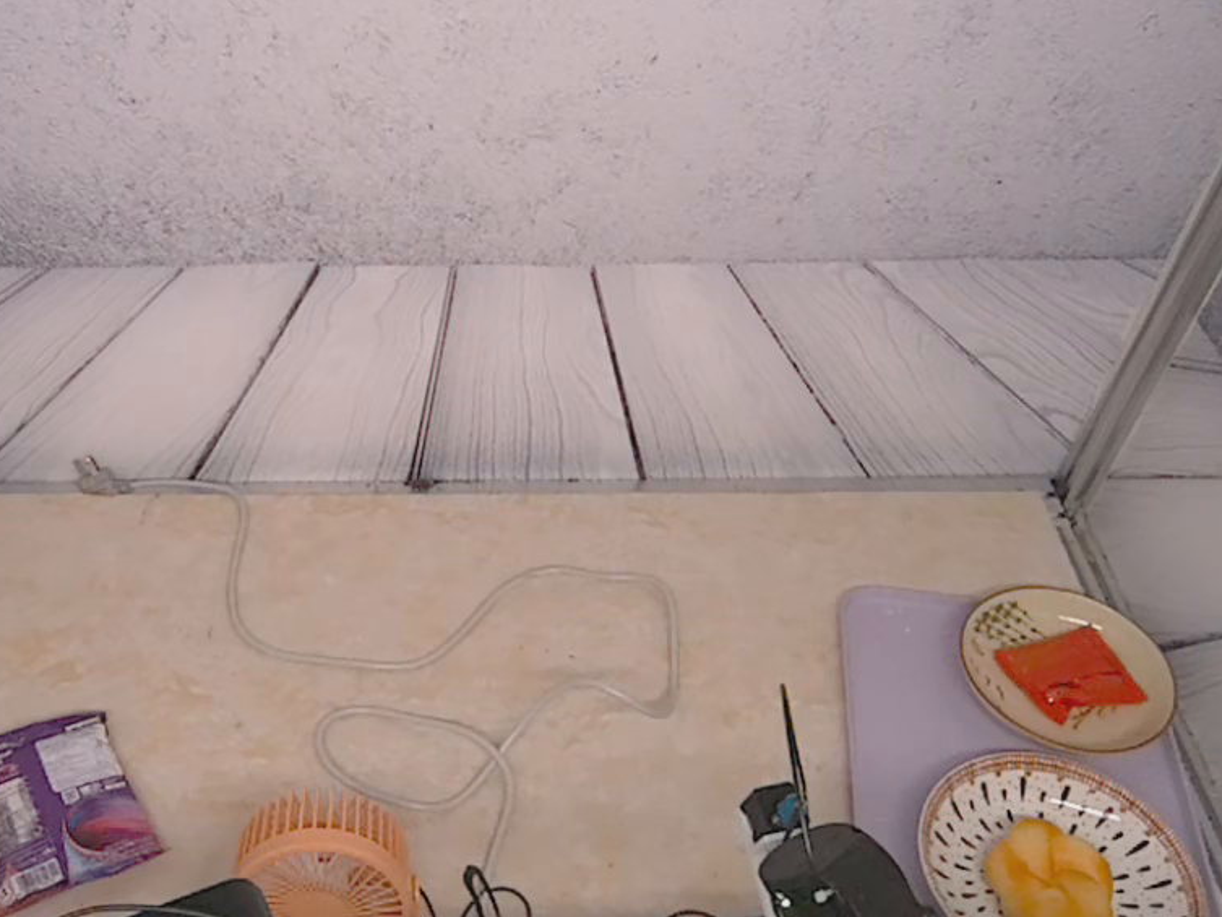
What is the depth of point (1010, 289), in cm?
109.9
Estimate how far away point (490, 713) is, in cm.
106.4
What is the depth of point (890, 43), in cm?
92.9
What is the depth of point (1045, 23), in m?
0.922
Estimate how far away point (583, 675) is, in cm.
109.3
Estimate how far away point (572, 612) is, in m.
1.136
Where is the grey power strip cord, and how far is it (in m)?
(378, 744), 1.042 m
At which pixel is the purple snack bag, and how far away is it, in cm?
(55, 805), 97.2 cm
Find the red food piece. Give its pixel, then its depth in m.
(1070, 672), 1.056 m
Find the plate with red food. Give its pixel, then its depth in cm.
(1067, 671), 105.8 cm
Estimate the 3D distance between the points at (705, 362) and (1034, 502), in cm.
38.1
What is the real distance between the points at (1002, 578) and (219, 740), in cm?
74.4
